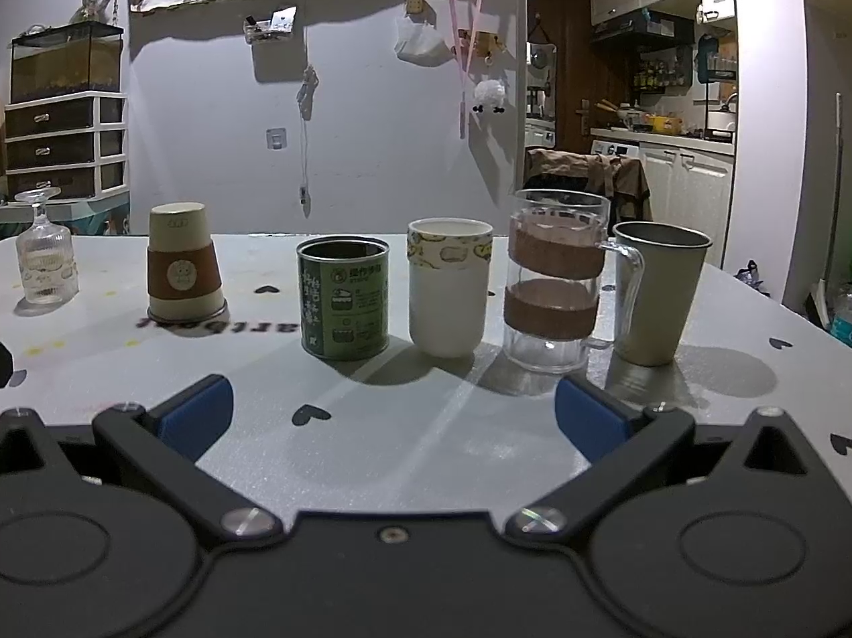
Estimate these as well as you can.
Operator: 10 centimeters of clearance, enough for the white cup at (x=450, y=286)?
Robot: Yep
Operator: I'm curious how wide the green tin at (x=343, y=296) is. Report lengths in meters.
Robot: 0.067 meters
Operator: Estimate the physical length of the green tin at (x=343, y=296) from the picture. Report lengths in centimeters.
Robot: 10.3 centimeters
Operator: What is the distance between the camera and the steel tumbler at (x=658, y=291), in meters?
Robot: 0.323 meters
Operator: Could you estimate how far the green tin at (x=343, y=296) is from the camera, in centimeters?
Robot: 36.1 centimeters
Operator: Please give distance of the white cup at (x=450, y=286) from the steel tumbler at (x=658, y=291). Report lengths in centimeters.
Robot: 15.3 centimeters
